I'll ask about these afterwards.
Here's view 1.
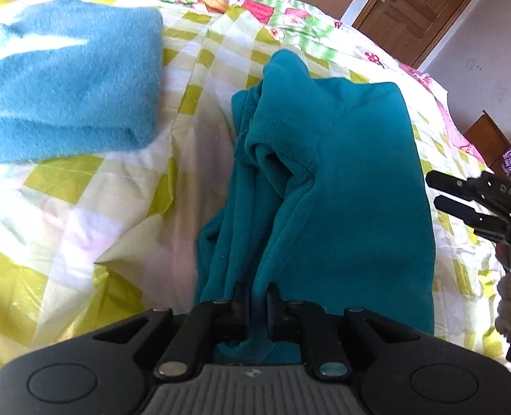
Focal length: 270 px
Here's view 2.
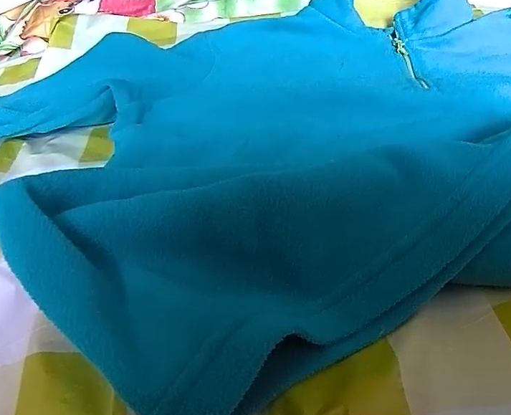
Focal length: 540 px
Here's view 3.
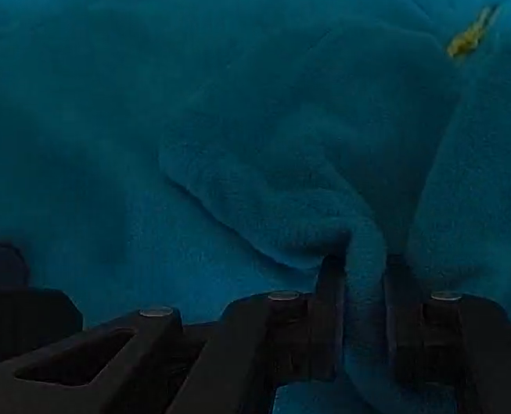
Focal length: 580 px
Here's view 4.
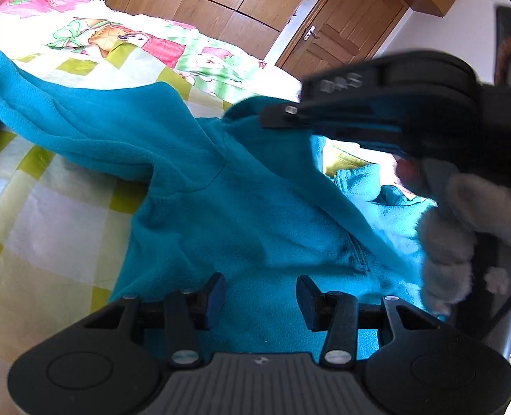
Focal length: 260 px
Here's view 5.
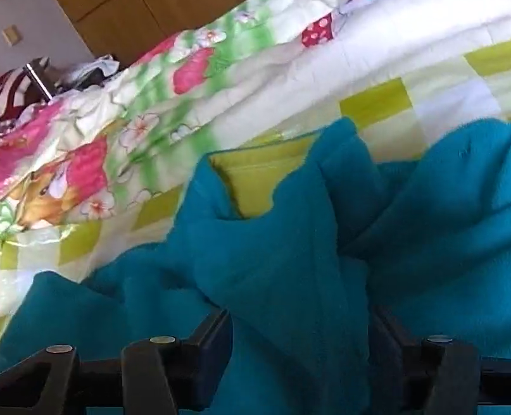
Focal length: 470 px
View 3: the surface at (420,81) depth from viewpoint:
182 mm
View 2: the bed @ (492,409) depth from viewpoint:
178 mm
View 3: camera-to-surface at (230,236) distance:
153 mm
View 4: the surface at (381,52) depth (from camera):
2371 mm
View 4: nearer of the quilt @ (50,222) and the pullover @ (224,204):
the quilt
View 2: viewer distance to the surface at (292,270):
213 mm
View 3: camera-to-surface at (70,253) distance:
163 mm
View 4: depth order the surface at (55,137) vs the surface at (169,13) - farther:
the surface at (169,13)
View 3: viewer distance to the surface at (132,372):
73 mm
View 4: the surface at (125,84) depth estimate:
270 mm
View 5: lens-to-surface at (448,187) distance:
222 mm
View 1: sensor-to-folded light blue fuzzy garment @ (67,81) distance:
161 mm
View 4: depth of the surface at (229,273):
150 mm
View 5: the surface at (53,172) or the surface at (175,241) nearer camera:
the surface at (175,241)
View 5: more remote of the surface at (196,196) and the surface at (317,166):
the surface at (196,196)
